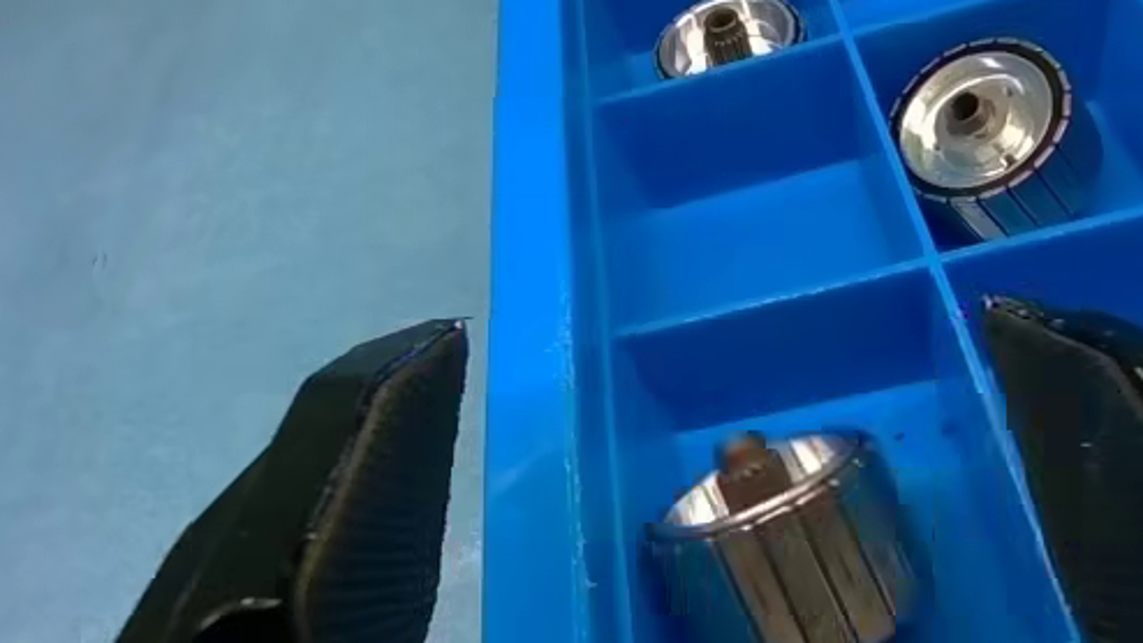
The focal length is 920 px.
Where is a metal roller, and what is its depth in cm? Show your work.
Location: (783, 565)
Opposite edges: (670, 597), (899, 511)
Span in the image = sqrt((899 - 670)**2 + (597 - 511)**2) = 245 px
True span ~ 3.6 cm
Depth = focal length * true span / span in the image = 920 * 3.6 / 245 = 13.5 cm
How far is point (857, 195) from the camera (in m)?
0.20
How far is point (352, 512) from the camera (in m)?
0.07
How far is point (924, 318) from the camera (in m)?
0.15
